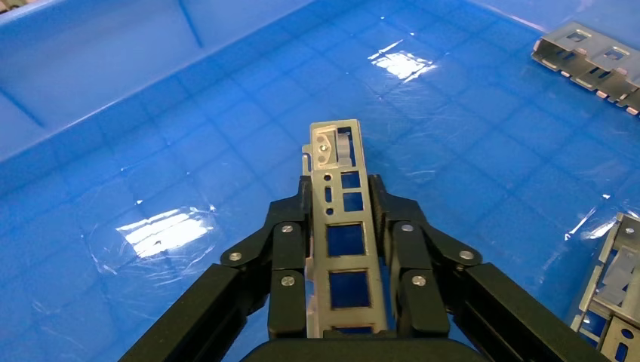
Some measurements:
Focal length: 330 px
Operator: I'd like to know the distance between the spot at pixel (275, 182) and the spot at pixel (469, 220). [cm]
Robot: ~13 cm
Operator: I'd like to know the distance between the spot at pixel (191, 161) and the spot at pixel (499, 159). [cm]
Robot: ~22 cm
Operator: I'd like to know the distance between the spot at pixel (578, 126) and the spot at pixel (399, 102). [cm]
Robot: ~13 cm
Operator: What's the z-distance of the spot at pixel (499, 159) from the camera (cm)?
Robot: ~22 cm
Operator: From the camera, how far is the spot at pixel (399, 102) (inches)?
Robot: ~10 in
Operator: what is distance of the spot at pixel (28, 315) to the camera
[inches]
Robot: ~8 in
